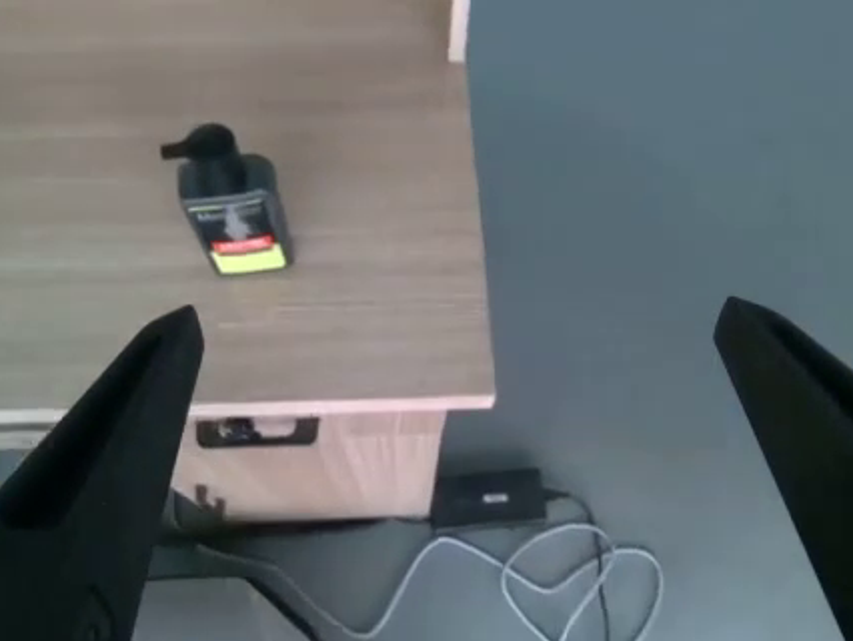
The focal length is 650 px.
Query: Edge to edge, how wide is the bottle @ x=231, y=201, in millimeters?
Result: 62
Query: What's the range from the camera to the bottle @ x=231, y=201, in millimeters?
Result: 428
